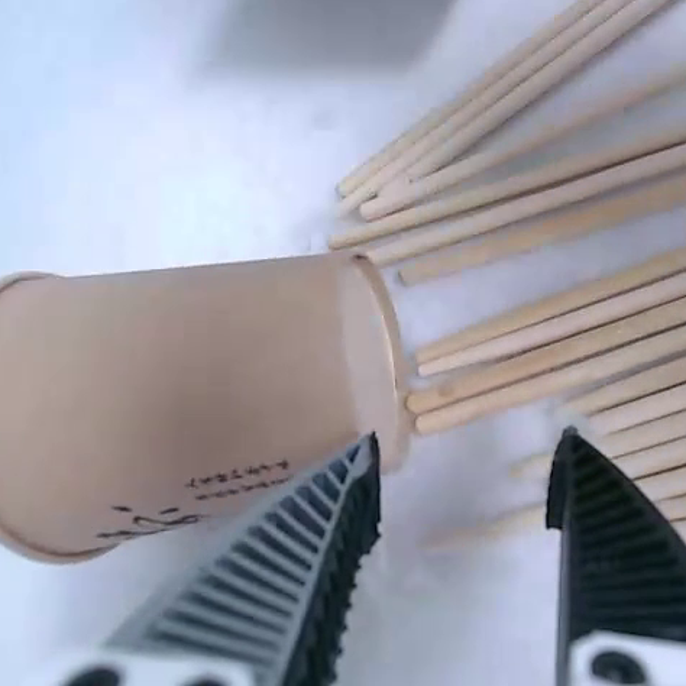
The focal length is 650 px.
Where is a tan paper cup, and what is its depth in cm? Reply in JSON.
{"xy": [130, 404], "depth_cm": 13.7}
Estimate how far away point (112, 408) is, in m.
0.14
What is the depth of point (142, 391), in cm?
13.6
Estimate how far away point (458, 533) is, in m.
0.16
